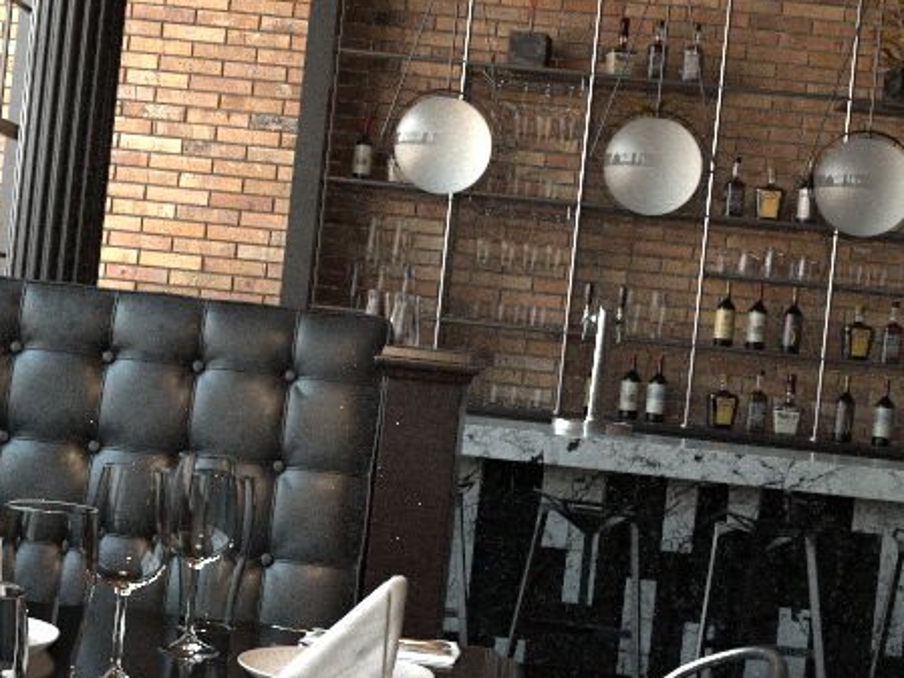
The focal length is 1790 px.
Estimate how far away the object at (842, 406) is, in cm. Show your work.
Edge pixels: (847, 377), (842, 444)
True size ≈ 29.9 cm
Apparent size = sqrt((847 - 842)^2 + (444 - 377)^2) = 67 px
Depth = focal length * true size / apparent size = 1790 * 29.9 / 67 = 798.8 cm
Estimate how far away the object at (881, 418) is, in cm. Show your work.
Edge pixels: (887, 382), (880, 447)
True size ≈ 29.3 cm
Apparent size = sqrt((887 - 880)^2 + (447 - 382)^2) = 65 px
Depth = focal length * true size / apparent size = 1790 * 29.3 / 65 = 806.9 cm
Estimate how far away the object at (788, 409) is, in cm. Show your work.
Edge pixels: (790, 375), (790, 437)
True size ≈ 27.6 cm
Apparent size = 437 - 375 = 62 px
Depth = focal length * true size / apparent size = 1790 * 27.6 / 62 = 796.8 cm
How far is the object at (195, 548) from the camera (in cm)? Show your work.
Edge pixels: (212, 454), (191, 659)
True size ≈ 25.6 cm
Apparent size = sqrt((212 - 191)^2 + (659 - 454)^2) = 206 px
Depth = focal length * true size / apparent size = 1790 * 25.6 / 206 = 222.4 cm
